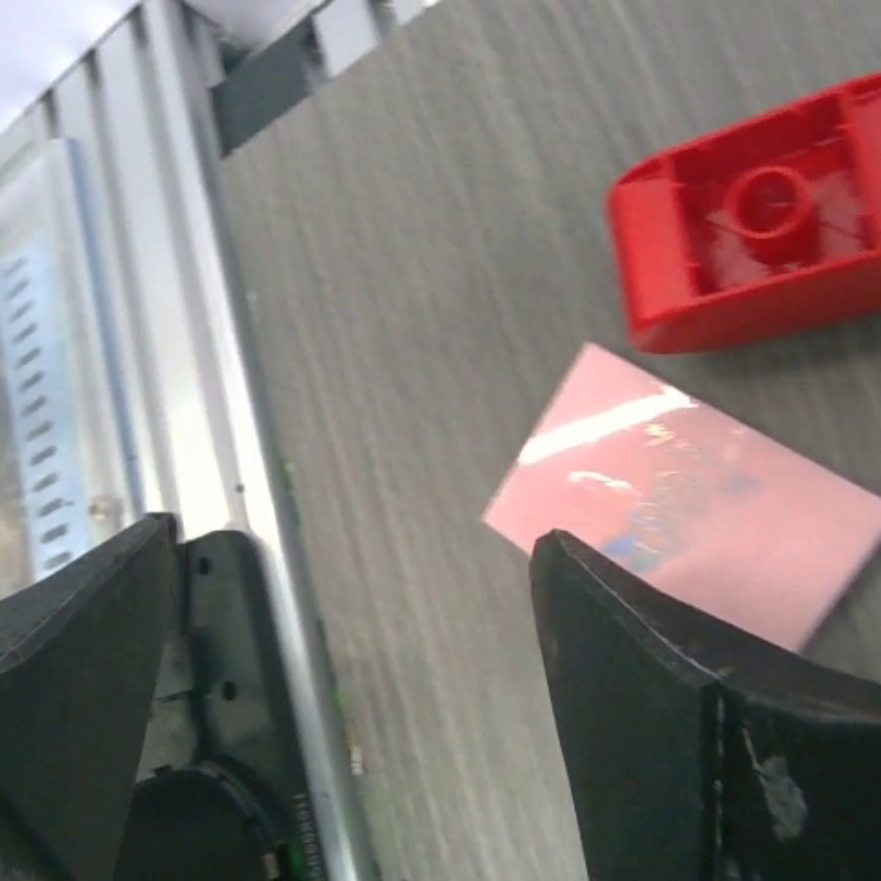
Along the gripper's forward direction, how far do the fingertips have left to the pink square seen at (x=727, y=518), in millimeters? Around 14 millimeters forward.
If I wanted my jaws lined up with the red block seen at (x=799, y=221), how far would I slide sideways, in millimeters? Should be 79 millimeters right.
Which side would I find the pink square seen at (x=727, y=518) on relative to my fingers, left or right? Confirmed: right.
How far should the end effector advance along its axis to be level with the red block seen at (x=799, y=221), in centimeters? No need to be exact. 4 centimeters forward.
